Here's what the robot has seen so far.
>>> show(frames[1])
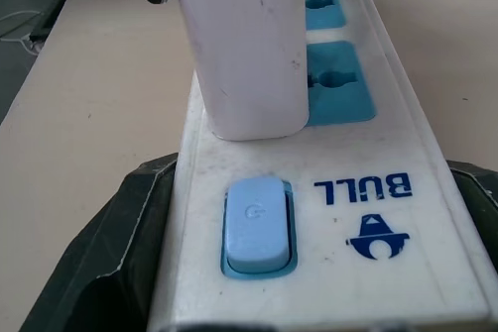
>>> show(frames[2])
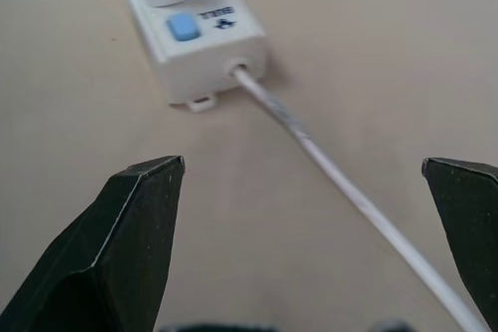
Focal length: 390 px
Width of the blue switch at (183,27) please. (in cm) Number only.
1.4
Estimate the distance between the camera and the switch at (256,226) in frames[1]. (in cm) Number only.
6.6
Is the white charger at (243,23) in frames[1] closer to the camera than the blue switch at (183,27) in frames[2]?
Yes
